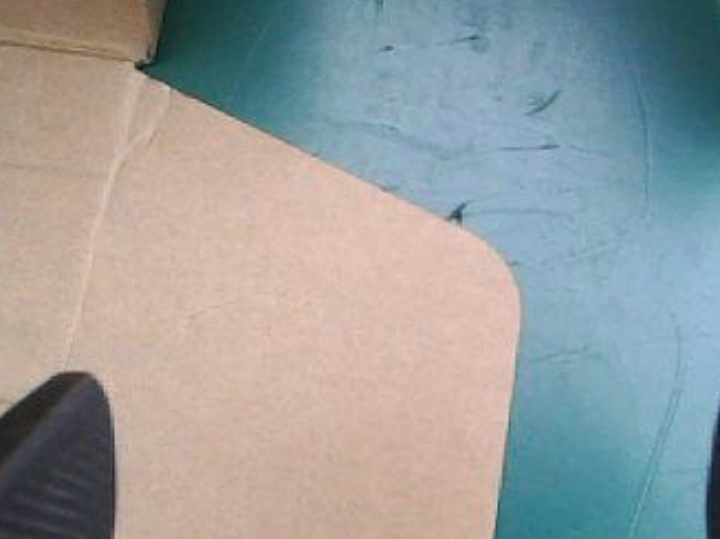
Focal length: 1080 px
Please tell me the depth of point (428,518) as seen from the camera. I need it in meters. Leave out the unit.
0.236

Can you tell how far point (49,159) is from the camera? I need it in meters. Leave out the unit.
0.256

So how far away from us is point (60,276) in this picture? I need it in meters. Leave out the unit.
0.252

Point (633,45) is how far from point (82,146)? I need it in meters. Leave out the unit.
0.130

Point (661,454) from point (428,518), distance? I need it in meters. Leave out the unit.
0.051

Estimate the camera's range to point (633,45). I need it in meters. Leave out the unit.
0.245

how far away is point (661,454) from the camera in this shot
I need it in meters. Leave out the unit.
0.233

